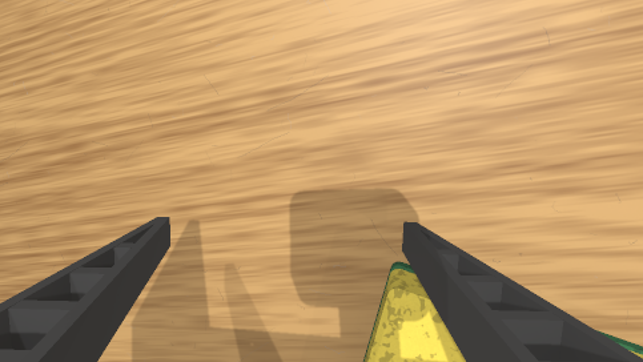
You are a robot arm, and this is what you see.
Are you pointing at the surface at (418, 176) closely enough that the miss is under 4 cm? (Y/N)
N

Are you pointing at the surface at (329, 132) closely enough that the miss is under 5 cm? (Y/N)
Y

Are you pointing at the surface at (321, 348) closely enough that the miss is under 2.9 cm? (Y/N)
N

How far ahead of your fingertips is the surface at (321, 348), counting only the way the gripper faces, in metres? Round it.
0.02

